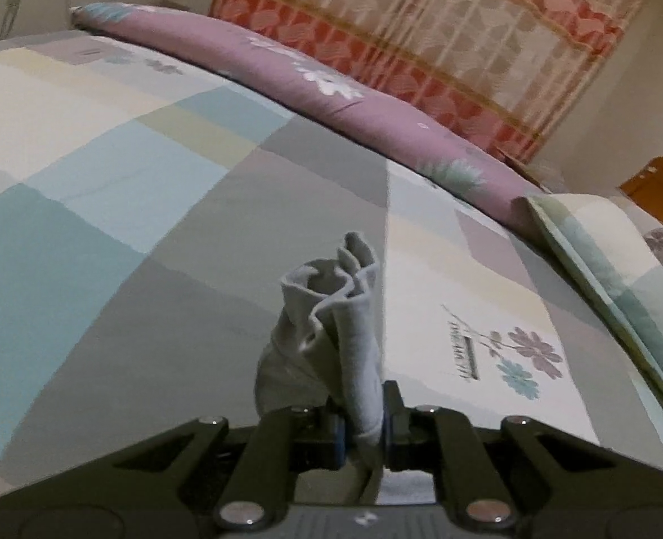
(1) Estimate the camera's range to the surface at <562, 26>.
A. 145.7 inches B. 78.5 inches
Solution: B
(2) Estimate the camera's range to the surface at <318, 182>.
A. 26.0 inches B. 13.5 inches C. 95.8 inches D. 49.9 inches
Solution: A
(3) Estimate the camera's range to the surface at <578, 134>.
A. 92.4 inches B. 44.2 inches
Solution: A
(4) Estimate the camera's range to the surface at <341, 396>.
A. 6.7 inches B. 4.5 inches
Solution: B
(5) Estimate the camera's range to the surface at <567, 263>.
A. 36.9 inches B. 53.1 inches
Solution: A
